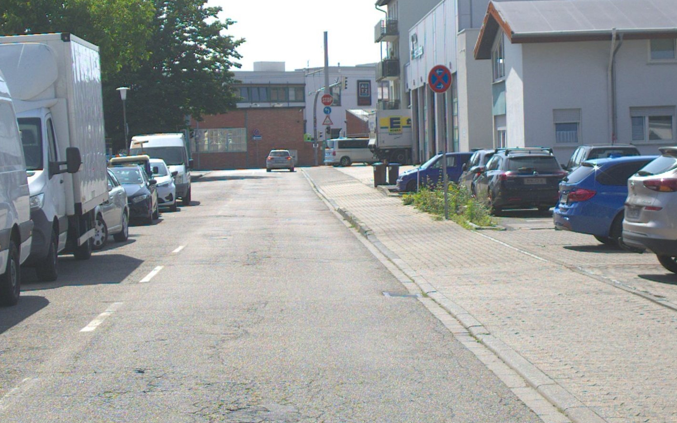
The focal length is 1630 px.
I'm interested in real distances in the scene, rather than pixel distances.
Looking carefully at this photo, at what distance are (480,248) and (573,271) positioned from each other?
16.0 ft

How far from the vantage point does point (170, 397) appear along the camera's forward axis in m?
11.0

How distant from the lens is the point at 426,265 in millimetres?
22914

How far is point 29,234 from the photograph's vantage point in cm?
1716

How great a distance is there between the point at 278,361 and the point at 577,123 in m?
53.2

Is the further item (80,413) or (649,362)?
(649,362)

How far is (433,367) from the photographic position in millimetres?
12602

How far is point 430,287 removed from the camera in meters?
19.9

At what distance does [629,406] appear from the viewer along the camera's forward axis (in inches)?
407

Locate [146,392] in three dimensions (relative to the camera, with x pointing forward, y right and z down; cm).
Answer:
(1136, -134, 125)

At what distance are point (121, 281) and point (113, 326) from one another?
5948mm

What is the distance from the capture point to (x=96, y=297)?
1903 centimetres

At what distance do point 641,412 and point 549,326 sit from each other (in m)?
5.13

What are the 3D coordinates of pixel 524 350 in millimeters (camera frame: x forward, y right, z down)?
(13553, 1540, 1147)

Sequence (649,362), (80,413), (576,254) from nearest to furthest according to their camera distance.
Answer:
(80,413), (649,362), (576,254)

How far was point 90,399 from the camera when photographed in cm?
1094

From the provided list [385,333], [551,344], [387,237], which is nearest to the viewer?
[551,344]

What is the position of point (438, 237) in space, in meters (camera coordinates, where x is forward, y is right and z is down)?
(29.30, 1.80, 0.46)

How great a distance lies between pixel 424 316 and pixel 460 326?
3.51 ft

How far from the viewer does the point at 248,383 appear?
11628mm

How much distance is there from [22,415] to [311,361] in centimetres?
318

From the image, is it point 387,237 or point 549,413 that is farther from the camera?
point 387,237

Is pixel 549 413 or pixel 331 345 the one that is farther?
pixel 331 345
